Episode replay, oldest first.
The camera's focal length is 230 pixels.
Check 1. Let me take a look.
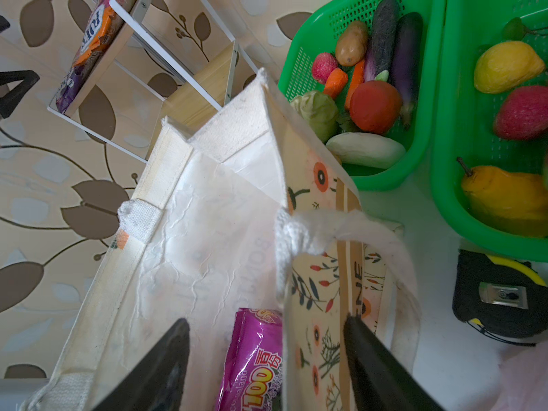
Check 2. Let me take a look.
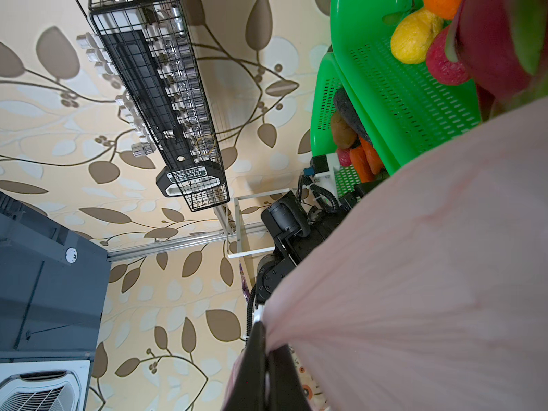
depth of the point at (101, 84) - 16.7 inches
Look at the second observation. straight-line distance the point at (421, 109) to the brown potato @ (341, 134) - 8.8 inches
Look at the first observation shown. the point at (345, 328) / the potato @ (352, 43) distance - 18.5 inches
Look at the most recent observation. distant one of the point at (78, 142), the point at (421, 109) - The point at (78, 142)
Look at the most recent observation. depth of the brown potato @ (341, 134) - 19.4 inches
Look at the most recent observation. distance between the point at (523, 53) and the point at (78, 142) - 27.7 inches
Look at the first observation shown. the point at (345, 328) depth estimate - 3.3 inches
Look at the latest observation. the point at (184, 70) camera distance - 11.0 inches
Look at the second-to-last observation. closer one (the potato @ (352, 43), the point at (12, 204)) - The potato @ (352, 43)
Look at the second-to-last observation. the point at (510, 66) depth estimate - 10.8 inches
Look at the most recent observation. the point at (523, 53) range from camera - 5.0 inches
